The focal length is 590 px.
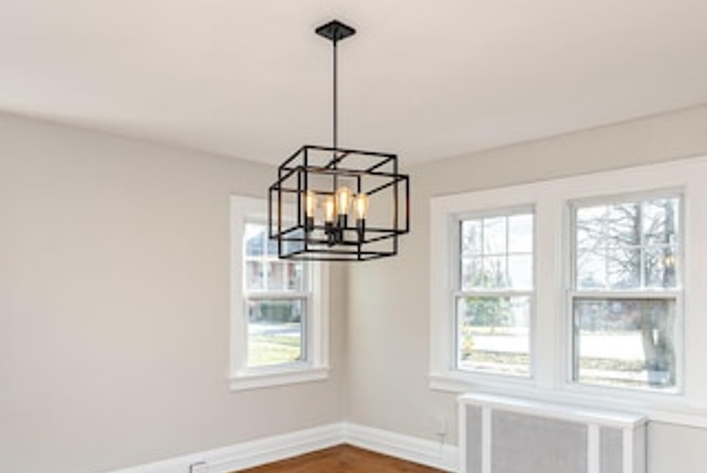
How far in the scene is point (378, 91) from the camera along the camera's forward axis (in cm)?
341

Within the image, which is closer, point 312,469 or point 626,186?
point 626,186

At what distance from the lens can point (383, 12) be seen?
8.12 feet

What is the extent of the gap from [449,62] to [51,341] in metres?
3.01

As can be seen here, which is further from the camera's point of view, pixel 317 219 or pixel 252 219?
pixel 252 219

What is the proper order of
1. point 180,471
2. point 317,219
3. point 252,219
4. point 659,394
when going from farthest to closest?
point 252,219 → point 180,471 → point 659,394 → point 317,219

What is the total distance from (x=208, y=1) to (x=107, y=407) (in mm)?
2896

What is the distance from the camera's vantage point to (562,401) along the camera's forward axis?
4.02 m

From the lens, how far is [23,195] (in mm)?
3770

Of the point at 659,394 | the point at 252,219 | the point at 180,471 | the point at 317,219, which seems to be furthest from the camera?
the point at 252,219

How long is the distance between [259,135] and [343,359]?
7.74 feet

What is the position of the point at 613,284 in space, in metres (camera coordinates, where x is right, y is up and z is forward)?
(1.75, -0.34, 3.96)

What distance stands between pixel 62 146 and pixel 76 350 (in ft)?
4.44

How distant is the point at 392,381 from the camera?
5182 mm

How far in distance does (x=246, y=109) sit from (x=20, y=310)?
1.91 metres

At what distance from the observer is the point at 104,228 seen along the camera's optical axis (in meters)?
4.12

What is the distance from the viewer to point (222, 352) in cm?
469

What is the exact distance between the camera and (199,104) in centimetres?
362

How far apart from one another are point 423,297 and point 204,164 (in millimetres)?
2102

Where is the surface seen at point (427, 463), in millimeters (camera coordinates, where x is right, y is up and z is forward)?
(625, -1934, 4803)

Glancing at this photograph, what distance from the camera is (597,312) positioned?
13.2 feet

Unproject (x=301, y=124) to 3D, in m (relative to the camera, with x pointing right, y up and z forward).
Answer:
(-0.35, 0.72, 4.04)

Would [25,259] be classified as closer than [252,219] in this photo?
Yes
